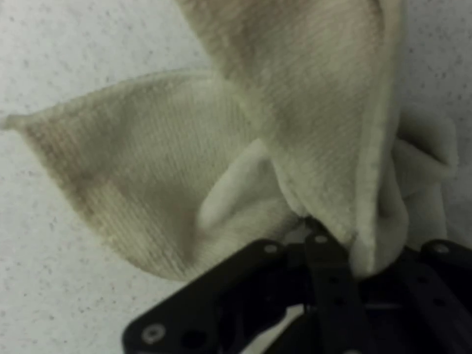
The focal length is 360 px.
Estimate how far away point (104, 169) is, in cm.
15.9
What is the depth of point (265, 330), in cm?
11.7
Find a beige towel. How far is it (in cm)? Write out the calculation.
Position in the image: (192, 157)
Endpoints: (27, 142), (453, 134)
Apparent size = √((453 - 27)² + (142 - 134)²) = 426 px
True size ≈ 18.1 cm
Distance = focal length · true size / apparent size = 360 · 18.1 / 426 = 15.3 cm
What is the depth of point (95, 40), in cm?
14.4
